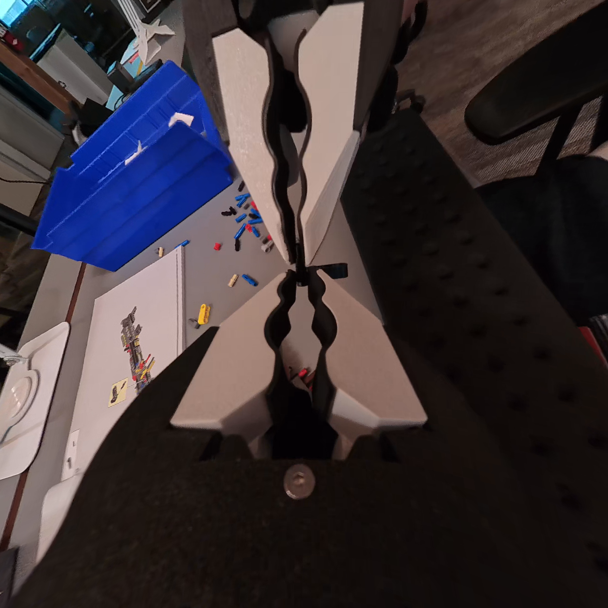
How far off is point (14, 255) from whoever took this picture? (Unit: cm) Return JSON.
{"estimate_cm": 305.2}

Is the camera closer to point (250, 261) than to point (427, 350)? Return JSON.
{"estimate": false}

Can you see whether point (577, 196) or point (420, 393) is farther from the camera? Return JSON.
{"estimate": "point (577, 196)"}

Measure how far point (427, 350) and point (14, 255) are from each other. (Unit: cm) Return JSON.
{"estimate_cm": 460.9}

